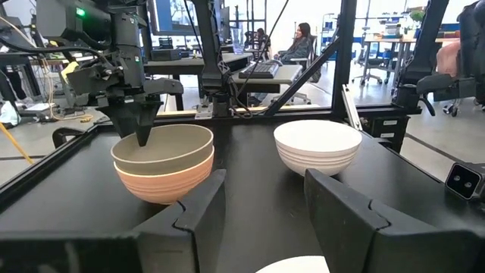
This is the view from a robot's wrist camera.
Which way must the camera pan, right or left, for the salmon-orange bowl located at (161, 189) to leave the frame without ever passing the middle? Right
Which side edge of the image, right or left, would the salmon-orange bowl located at (161, 189) reach if pushed sideways along the longest route out? Right
